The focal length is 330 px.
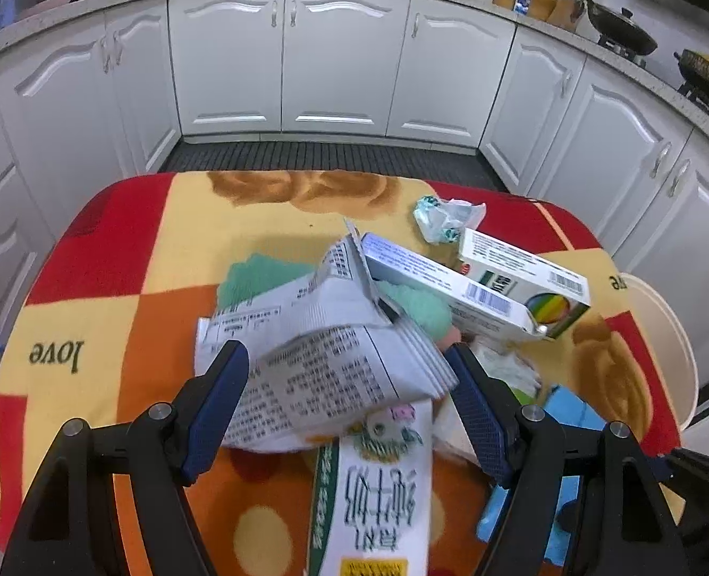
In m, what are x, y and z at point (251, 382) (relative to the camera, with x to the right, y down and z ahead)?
(-0.044, 0.041, 0.133)

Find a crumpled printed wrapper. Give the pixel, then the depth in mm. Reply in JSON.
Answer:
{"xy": [319, 345], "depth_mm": 118}

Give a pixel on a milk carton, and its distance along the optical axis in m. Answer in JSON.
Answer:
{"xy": [377, 499], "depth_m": 0.112}

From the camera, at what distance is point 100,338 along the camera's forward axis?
0.171 meters

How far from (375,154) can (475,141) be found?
1.645ft

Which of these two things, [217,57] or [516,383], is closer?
[516,383]

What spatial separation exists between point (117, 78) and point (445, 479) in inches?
42.37

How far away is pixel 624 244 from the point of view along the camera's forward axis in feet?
2.119

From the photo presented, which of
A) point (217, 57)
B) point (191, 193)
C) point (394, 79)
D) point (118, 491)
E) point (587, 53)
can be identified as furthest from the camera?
point (394, 79)

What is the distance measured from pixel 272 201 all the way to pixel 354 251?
163 millimetres

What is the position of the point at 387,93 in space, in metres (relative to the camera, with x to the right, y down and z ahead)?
(0.141, -0.787, 1.160)

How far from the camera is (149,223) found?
0.239 meters

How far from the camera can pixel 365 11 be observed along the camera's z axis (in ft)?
2.846

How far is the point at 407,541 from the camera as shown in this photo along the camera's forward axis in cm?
10.1

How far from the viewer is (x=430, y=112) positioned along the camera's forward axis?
1.243 meters

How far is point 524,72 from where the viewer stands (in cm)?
94.0

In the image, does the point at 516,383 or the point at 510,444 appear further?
the point at 516,383

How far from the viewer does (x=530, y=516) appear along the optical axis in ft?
0.147

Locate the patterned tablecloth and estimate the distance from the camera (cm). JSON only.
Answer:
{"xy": [95, 303], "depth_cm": 18.6}

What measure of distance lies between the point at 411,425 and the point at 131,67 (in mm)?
1119
